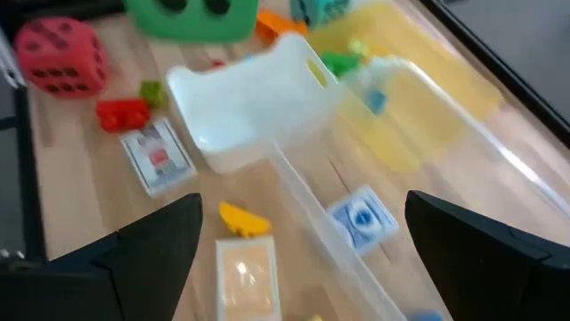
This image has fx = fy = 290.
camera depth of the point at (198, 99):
41.1 cm.
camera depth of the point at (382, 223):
35.6 cm.
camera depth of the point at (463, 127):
45.5 cm.
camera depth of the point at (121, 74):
45.7 cm.
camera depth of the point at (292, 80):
45.6 cm.
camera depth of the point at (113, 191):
37.0 cm.
